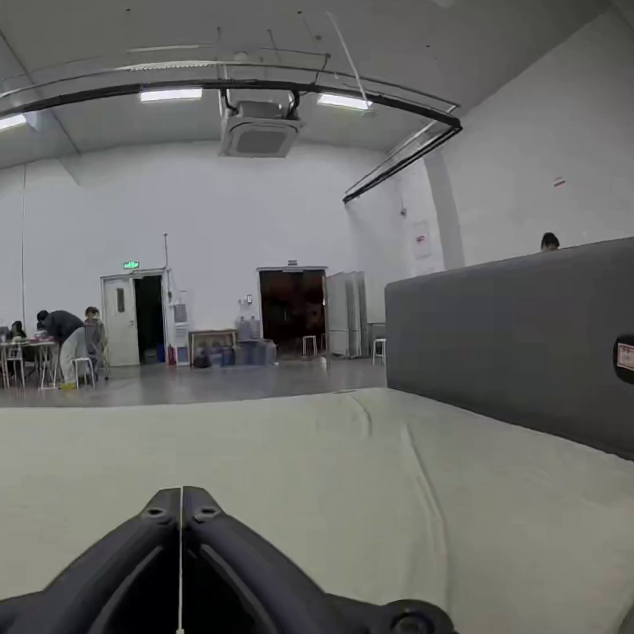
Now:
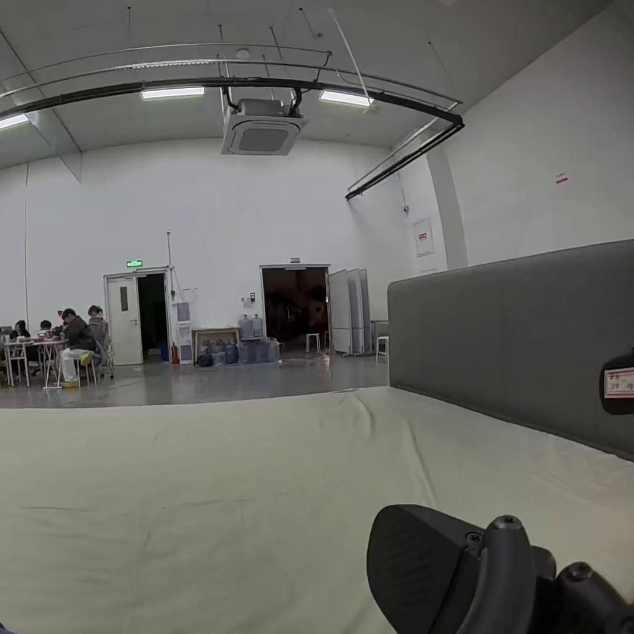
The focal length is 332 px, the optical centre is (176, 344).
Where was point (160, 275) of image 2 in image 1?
[157, 277]
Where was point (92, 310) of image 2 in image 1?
[89, 311]
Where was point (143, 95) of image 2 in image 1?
[141, 97]
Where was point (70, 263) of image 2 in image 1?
[67, 264]
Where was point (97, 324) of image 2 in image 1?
[93, 325]
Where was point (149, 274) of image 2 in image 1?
[146, 275]
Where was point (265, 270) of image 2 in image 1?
[263, 272]
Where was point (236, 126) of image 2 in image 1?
[233, 128]
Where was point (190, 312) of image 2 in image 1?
[187, 313]
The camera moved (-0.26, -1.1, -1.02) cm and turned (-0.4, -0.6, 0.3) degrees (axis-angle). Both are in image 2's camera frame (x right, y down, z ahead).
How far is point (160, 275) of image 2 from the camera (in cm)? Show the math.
In image 1: (157, 277)
Lens distortion: small
Corrected for the turn = (157, 277) rotated by (0.4, 0.6, -0.3) degrees = (160, 275)
Parallax in x = 160 − 160 = 0 px, too small to triangulate
Estimated depth ≈ 739.0 cm
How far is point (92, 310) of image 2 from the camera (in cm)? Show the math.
In image 1: (89, 311)
Lens distortion: small
Corrected for the turn = (89, 311) rotated by (0.4, 0.6, -0.3) degrees = (92, 309)
Parallax in y = 309 − 310 = -1 px, too small to triangulate
Estimated depth ≈ 579.0 cm
